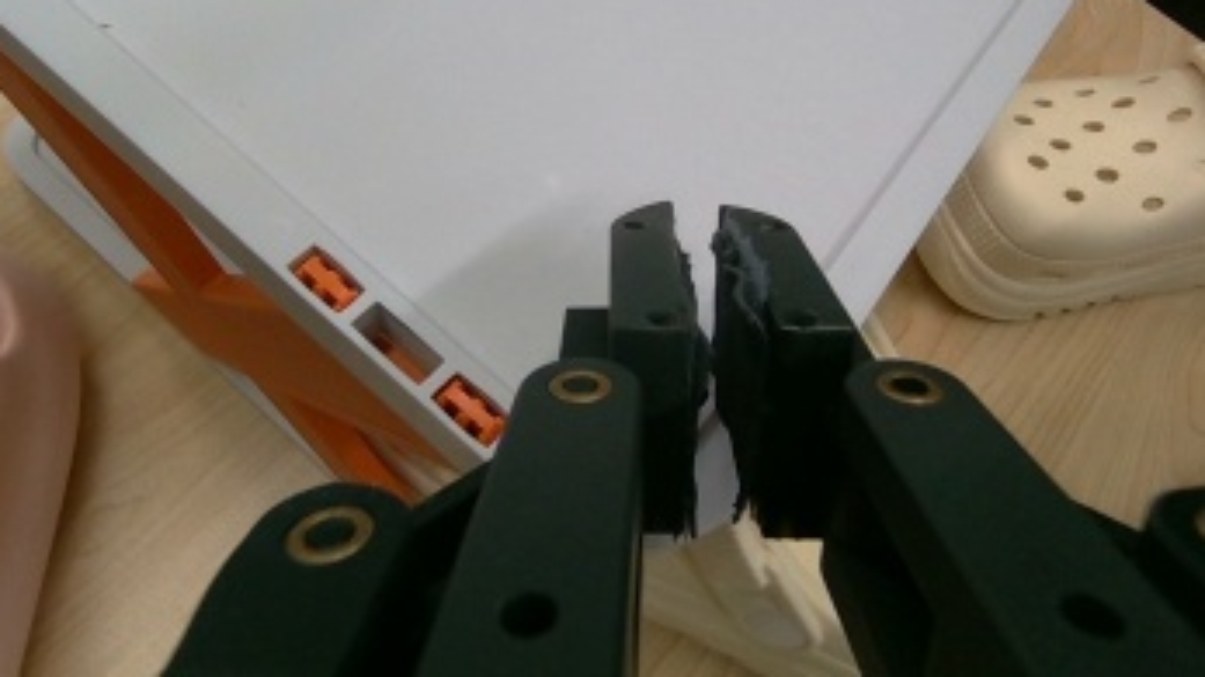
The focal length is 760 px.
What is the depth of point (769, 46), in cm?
14.2
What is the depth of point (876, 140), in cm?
13.4
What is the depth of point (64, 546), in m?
0.22
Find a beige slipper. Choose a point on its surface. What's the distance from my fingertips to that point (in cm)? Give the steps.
Where the fingertips would meet: at (689, 274), depth ≈ 11.2 cm
Beige slipper: at (1151, 182), depth ≈ 30.2 cm
Forward = object depth - fingertip depth = 30.2 - 11.2 = 19.0 cm
Right of the fingertips ≈ 20.4 cm
Down from the fingertips ≈ -3.4 cm
Distance = √(forward² + right² + down²) = √(19.0² + 20.4² + (-3.4)²) = 28.1 cm
